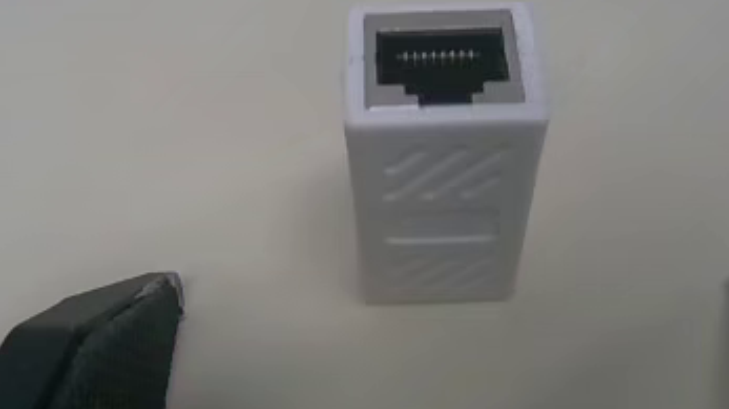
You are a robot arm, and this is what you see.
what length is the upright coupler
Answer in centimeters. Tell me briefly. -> I'd say 3.8cm.
